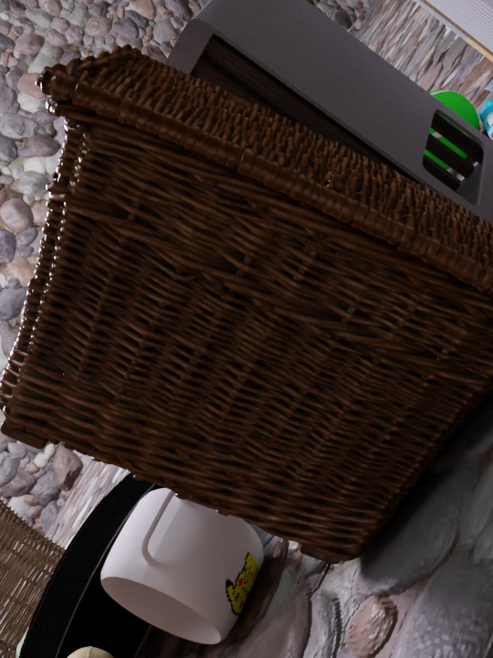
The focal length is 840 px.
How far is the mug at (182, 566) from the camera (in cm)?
54.4
